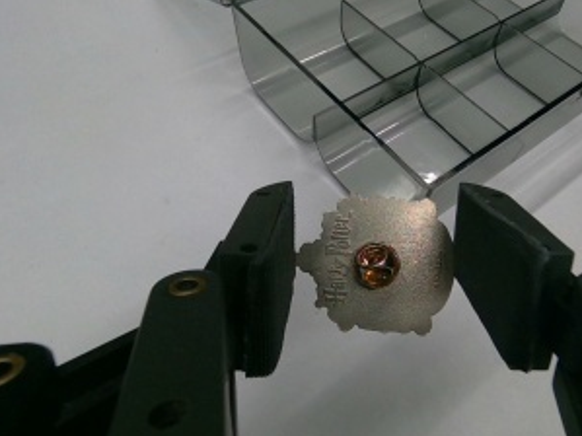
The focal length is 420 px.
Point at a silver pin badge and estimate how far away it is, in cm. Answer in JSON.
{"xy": [376, 261], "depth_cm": 10.1}
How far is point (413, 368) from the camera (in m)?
0.15
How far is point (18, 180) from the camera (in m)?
0.18
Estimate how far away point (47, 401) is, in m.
0.06
